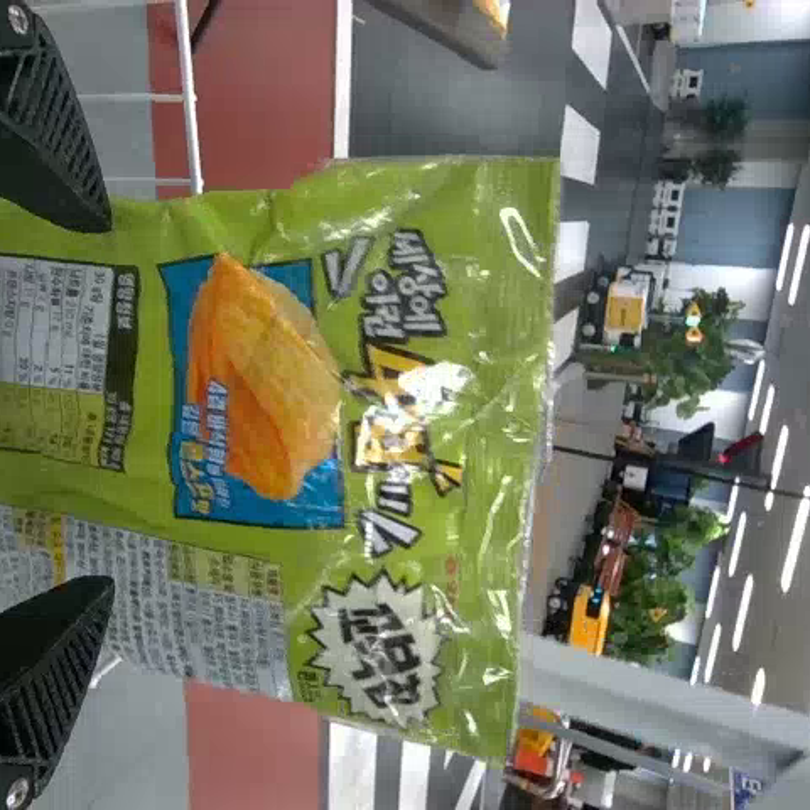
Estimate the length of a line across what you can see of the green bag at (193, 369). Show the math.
Physical size ≈ 14.0 cm
Edge pixels: (187, 676), (197, 197)
Size in the image = √((197 − 187)² + (676 − 197)²) = 479 px
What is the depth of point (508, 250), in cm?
16.1
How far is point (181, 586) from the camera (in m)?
0.19
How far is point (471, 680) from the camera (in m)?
0.19
